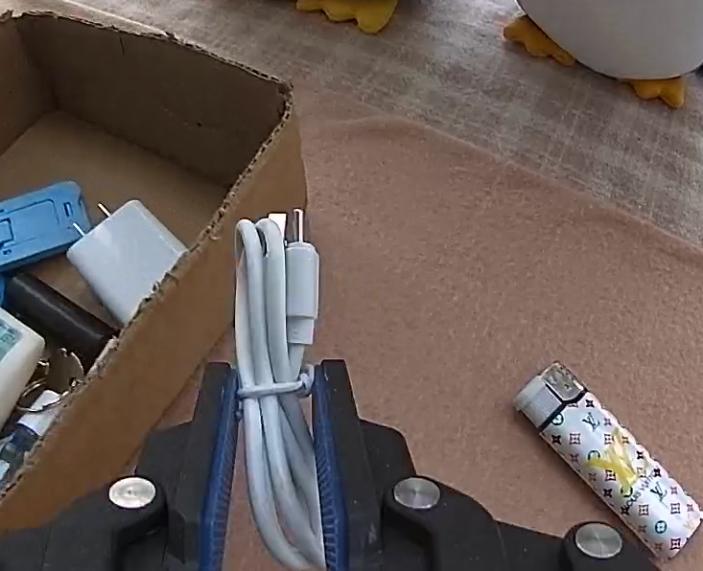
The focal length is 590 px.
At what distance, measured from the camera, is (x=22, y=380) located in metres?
0.178

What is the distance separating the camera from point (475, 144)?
10.17 inches

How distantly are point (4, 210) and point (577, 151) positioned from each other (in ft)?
0.843

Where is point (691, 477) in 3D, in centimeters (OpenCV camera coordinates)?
(12.3, 7.1, 18.0)

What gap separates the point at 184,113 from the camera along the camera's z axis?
0.730ft

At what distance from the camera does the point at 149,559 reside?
0.224 feet

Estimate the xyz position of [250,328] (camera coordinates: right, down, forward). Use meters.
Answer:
(-0.021, 0.009, 0.125)

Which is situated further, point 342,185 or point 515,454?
point 342,185

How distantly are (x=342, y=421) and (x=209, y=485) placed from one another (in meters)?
0.025

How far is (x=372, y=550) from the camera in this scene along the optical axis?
0.073 meters

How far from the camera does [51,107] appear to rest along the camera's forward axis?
26.5 cm

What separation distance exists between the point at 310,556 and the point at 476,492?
0.087m

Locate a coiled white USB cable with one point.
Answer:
[273, 329]

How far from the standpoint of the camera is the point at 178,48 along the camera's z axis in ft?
0.641

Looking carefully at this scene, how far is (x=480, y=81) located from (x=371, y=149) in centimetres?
7.5

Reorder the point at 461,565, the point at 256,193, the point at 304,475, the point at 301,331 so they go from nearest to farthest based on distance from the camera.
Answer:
the point at 461,565 < the point at 304,475 < the point at 301,331 < the point at 256,193

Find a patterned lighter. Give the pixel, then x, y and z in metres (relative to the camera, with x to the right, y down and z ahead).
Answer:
[612, 458], at (0.086, 0.058, 0.176)

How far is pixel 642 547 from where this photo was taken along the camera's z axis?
17.0 centimetres

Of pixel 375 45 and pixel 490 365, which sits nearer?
pixel 490 365
